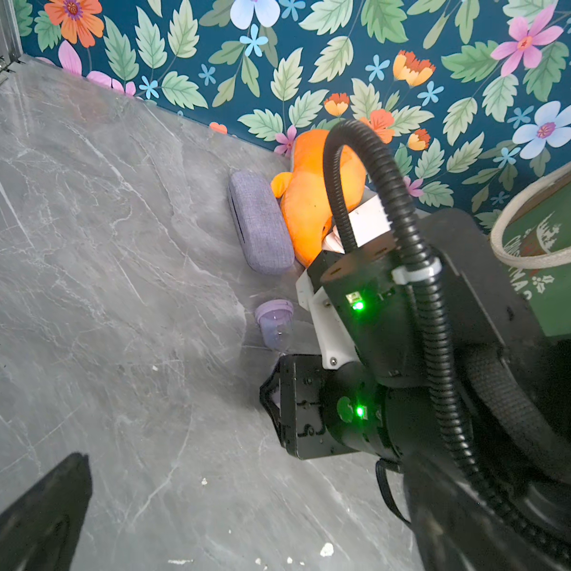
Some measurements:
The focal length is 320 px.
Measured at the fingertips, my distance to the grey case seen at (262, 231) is 32.0cm.
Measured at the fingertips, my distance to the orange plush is 38.6cm.
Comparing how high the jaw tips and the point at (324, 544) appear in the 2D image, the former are higher.
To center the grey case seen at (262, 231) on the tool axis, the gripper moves 1.3cm right and 3.3cm down.
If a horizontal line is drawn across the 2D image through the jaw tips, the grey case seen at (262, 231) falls above it.
